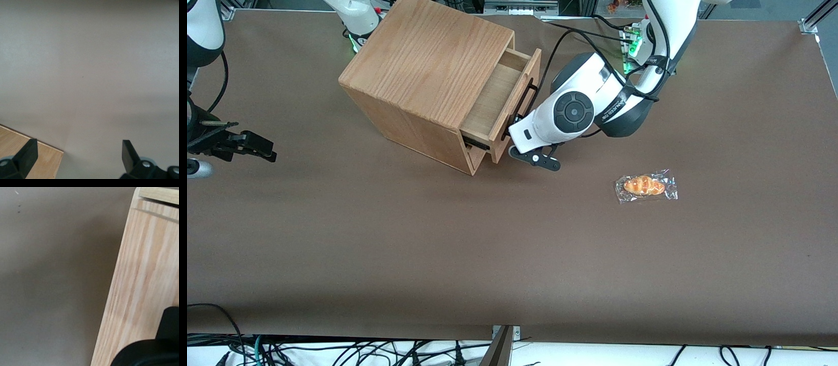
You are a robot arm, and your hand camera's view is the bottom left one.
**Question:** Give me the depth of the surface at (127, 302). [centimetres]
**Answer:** 21.9 centimetres

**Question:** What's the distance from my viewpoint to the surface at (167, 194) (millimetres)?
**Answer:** 303 millimetres

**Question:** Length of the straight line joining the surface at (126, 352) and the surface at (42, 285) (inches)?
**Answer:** 9.5 inches

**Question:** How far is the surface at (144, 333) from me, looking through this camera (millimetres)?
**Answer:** 192 millimetres

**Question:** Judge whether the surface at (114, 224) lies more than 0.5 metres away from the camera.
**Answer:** no

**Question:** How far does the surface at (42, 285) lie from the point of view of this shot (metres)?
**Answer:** 0.372 metres

